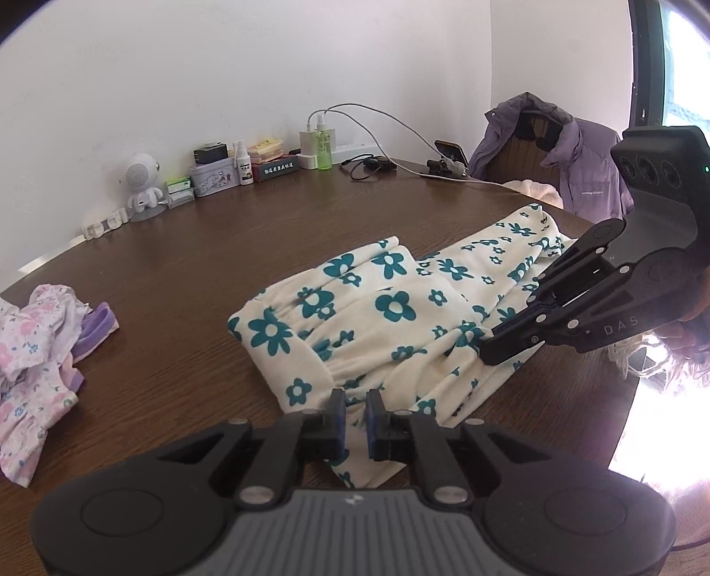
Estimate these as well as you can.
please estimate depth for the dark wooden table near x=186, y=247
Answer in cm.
approximately 39 centimeters
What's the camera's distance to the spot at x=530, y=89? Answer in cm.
approximately 92 centimeters
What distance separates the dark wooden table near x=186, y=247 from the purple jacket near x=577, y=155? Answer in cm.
approximately 95 centimeters
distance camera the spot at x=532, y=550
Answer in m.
approximately 0.04 meters
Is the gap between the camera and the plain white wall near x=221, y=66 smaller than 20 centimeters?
no
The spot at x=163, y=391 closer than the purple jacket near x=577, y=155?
yes
